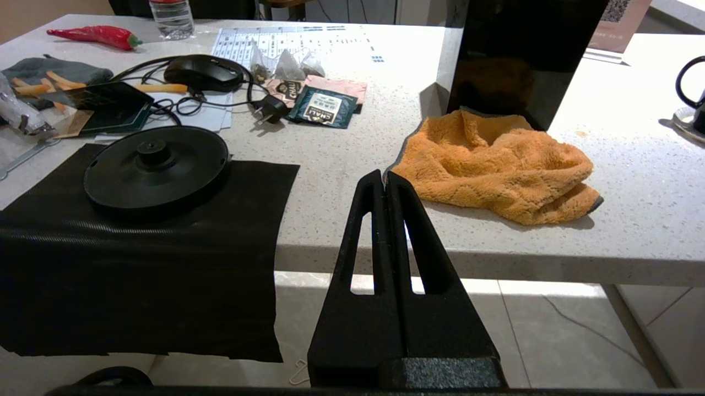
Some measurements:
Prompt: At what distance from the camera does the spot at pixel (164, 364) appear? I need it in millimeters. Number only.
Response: 1062

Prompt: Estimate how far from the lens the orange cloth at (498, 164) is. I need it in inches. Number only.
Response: 14.4

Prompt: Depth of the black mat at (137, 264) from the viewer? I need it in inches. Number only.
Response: 12.0

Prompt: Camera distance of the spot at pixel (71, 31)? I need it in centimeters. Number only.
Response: 64.5

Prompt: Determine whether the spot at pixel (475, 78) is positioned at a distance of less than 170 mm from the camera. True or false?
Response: false

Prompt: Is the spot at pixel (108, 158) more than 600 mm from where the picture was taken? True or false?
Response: false

